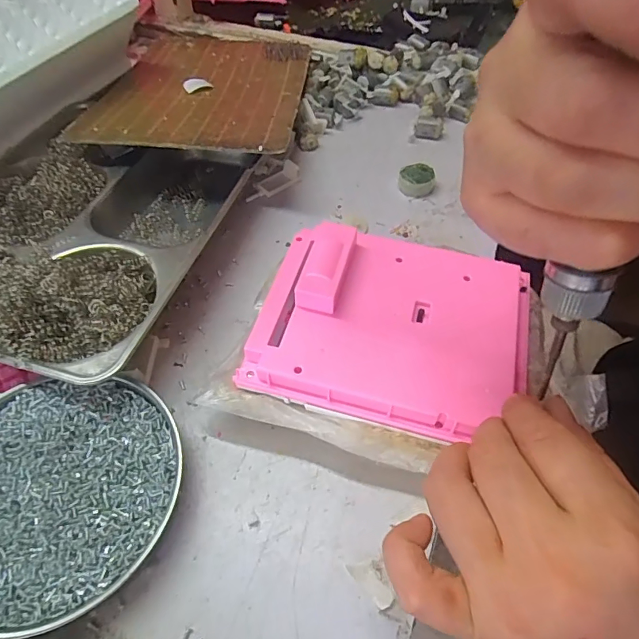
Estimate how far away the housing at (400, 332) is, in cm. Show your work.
Edge pixels: (258, 314), (526, 384)
Actual size ≈ 16.7 cm
Size in the image = √((526 - 258)² + (384 - 314)²) = 277 px
Focal length ≈ 460 px
Depth = focal length · actual size / size in the image = 460 · 16.7 / 277 = 27.7 cm
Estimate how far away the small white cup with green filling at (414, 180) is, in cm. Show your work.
Edge pixels: (397, 180), (435, 180)
Actual size ≈ 3.6 cm
Size in the image = 435 - 397 = 38 px
Depth = focal length · actual size / size in the image = 460 · 3.6 / 38 = 43.6 cm
